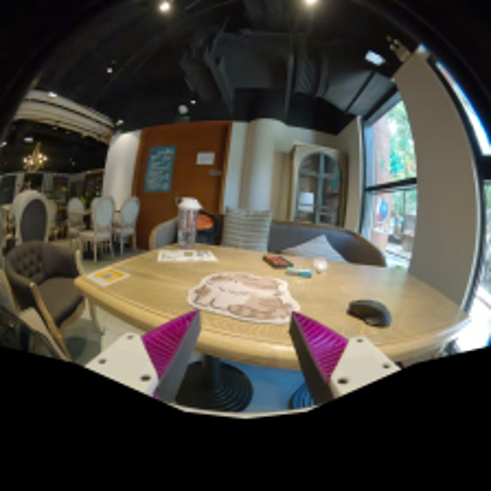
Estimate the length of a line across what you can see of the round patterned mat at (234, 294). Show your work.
True size: about 24.9 cm
Edges: (194, 287), (298, 306)
Size in pixels = sqrt((298 - 194)^2 + (306 - 287)^2) = 106 px
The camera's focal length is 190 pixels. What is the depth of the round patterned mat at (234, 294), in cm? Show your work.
Distance = focal length * true size / size in pixels = 190 * 24.9 / 106 = 44.6 cm
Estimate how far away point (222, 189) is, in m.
3.032
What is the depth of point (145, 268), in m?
0.534
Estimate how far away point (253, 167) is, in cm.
273.8
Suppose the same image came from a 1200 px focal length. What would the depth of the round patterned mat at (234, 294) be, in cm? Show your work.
Distance = focal length * true size / size in pixels = 1200 * 24.9 / 106 = 281.9 cm
